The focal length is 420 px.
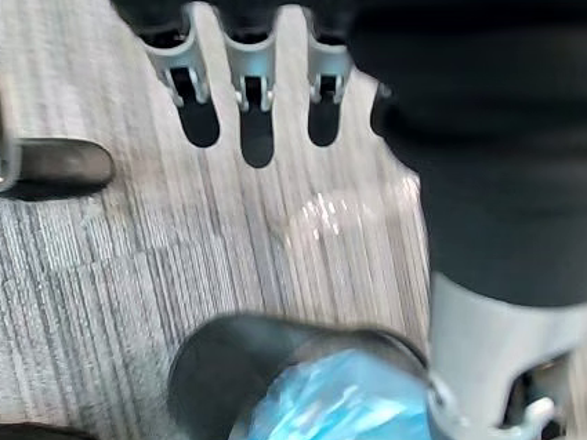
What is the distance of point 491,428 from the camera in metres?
0.099

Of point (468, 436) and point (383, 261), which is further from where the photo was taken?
point (383, 261)

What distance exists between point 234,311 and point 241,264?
0.061 m

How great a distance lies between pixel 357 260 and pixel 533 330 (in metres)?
0.543

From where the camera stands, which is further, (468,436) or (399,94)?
(468,436)

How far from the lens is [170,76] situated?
0.143 meters

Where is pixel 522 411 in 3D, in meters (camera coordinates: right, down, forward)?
(0.052, 0.043, 0.093)

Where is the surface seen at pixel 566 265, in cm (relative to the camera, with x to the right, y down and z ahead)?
(4.2, 0.7, 6.4)

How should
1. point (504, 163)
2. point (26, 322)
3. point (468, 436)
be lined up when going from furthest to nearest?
point (26, 322) → point (468, 436) → point (504, 163)

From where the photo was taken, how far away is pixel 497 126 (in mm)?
53

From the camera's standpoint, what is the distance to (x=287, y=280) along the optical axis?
1.871ft

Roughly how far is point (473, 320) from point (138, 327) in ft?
1.616

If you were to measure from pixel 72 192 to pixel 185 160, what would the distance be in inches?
5.21

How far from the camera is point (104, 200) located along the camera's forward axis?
0.494m

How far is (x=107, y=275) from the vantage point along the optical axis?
0.494 metres

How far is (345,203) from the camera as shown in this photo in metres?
0.611

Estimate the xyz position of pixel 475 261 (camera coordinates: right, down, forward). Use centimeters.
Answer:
(3.0, 0.7, 6.8)

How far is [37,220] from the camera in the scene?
1.546 feet

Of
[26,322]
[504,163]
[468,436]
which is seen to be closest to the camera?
[504,163]

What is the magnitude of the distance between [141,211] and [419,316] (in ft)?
1.447

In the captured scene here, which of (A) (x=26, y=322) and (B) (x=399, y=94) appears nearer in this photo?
(B) (x=399, y=94)

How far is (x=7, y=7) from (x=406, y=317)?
64.1cm

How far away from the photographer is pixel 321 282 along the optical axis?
588 mm
